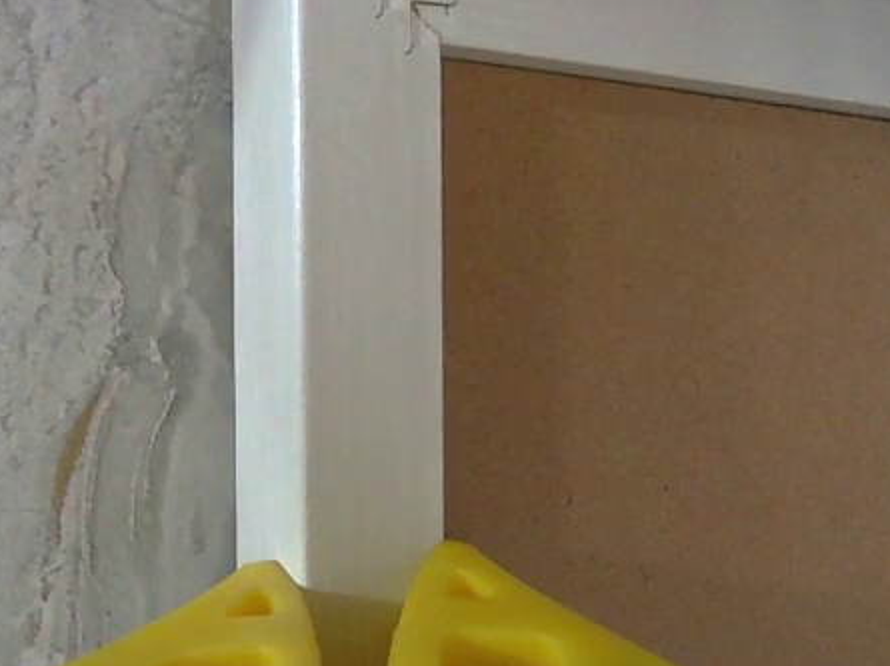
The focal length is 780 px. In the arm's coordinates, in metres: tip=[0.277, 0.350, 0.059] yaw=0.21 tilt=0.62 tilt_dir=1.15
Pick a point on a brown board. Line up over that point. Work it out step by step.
Brown board: at (713, 299)
Spot straight below the gripper: (256, 531)
Error right in the image ≈ 0.067 m
Error up in the image ≈ 0.036 m
Image right, in the arm's axes = (cos(yaw), sin(yaw)) = (cos(0.21), sin(0.21)) = (0.978, 0.208)
Image up, in the arm's axes = (-sin(yaw), cos(yaw)) = (-0.208, 0.978)
Move = error right × image right + error up × image up = 0.067 × (0.978, 0.208) + 0.036 × (-0.208, 0.978) = (0.058, 0.049) m
Goal = tip + move = (0.277, 0.350) + (0.058, 0.049) = (0.335, 0.399) m
Distance to move = √(0.058² + 0.049²) = 0.076 m
Lined up already (within 0.02 m)? 0.076 ≥ 0.02, so no
